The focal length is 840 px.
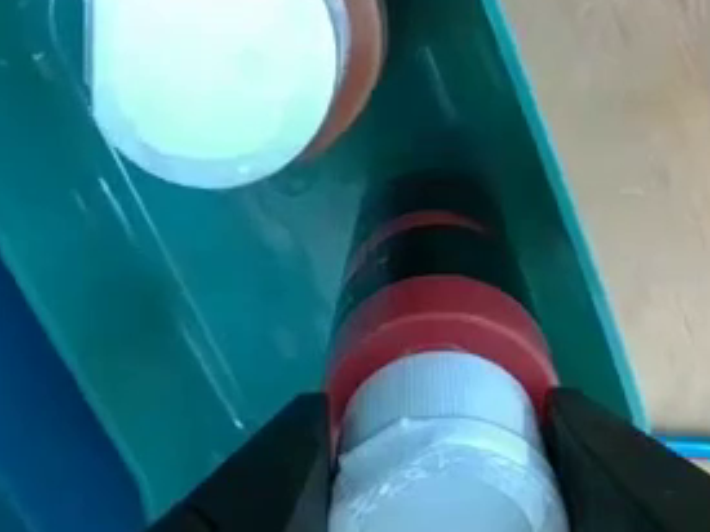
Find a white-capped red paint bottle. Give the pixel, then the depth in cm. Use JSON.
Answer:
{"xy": [437, 481], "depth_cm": 8.7}

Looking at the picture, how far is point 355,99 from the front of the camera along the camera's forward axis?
0.104 meters

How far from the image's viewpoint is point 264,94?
8.7 cm

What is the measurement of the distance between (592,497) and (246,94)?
5.4 cm

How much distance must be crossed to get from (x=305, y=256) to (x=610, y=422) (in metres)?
0.114

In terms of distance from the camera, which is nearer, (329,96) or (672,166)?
(329,96)

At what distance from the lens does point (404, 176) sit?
18.2cm

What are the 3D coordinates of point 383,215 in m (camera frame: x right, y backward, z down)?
(0.005, -0.158, -0.009)

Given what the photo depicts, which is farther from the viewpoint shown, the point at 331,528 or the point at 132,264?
the point at 132,264

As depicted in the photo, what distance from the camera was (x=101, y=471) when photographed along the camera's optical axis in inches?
6.68

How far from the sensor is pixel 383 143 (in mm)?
188

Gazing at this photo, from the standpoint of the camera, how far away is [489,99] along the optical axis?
0.165m

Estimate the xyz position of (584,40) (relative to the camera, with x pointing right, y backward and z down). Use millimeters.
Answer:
(49, -180, -48)

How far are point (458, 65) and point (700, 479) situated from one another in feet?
0.376

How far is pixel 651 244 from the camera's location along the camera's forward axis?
0.631 feet

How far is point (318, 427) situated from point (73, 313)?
0.314 ft

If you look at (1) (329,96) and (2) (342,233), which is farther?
(2) (342,233)

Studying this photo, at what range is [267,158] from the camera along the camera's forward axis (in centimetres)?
9.0
